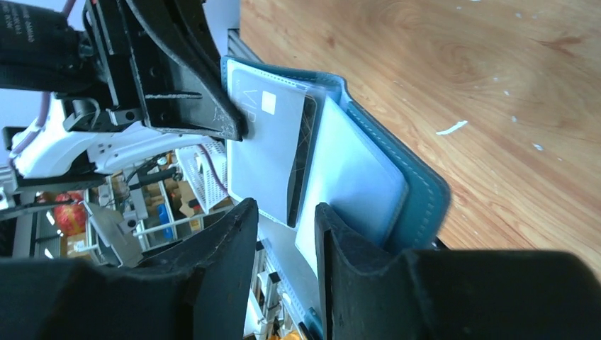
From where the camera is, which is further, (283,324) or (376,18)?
(283,324)

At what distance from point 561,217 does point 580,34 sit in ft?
0.410

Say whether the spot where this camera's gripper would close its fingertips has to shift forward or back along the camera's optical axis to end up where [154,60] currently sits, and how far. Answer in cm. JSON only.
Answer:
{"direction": "forward", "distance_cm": 4.8}

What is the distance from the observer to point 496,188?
25.8 cm

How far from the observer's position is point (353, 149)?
0.419 feet

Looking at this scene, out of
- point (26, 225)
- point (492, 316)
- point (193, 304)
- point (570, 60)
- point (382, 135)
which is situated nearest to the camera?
point (492, 316)

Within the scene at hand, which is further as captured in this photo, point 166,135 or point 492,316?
point 166,135

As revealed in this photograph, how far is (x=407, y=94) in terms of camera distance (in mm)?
319

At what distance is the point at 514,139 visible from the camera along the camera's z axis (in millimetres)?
237

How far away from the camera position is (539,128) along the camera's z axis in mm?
221

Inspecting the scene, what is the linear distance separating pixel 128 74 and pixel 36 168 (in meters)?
0.311

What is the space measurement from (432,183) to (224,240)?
0.071 meters

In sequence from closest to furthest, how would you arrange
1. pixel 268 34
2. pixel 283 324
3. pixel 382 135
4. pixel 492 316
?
pixel 492 316, pixel 382 135, pixel 268 34, pixel 283 324

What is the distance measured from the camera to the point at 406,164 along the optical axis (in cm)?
11.0

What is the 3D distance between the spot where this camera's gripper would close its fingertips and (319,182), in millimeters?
20

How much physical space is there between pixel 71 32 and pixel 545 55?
0.343 m

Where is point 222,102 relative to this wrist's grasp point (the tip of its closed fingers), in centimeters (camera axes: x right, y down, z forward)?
(-3.6, -5.5, 2.1)

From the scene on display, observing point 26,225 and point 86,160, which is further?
point 26,225

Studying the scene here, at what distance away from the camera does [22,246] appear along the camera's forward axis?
12.471 ft

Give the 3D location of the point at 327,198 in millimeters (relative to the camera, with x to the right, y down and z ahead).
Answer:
(15, 15, 148)

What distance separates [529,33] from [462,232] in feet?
0.591

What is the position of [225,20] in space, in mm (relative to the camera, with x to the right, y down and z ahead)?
(-175, -357, 733)

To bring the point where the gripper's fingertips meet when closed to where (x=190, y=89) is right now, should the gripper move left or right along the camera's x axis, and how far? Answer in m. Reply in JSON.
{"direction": "left", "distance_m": 0.061}

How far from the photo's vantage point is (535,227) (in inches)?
9.37

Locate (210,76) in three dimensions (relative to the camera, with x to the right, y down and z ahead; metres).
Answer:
(-0.051, -0.053, 0.176)

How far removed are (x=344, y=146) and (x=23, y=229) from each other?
17.576 feet

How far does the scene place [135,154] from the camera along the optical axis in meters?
0.489
